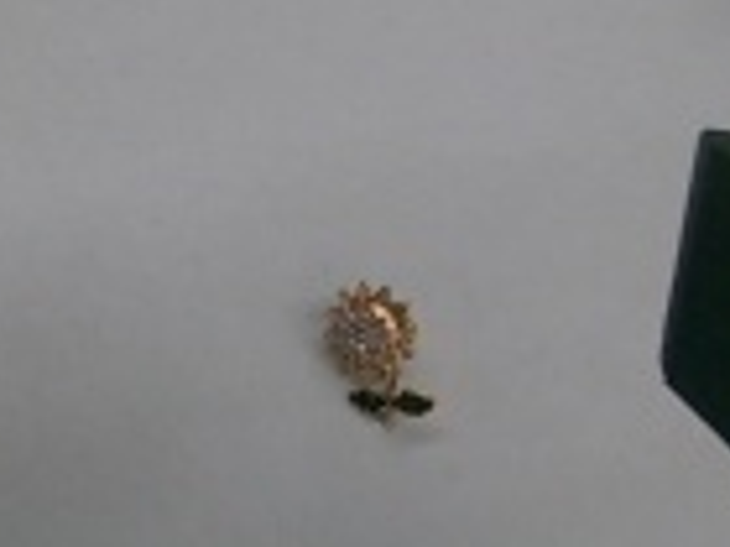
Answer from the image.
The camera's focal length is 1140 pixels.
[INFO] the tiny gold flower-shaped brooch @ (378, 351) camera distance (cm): 18.0
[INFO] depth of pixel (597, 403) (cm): 19.3
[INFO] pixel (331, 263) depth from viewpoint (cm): 19.3
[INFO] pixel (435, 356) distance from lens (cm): 19.0
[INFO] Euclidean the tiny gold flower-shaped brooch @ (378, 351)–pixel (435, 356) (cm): 1.4
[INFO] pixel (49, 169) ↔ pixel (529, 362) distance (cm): 8.6
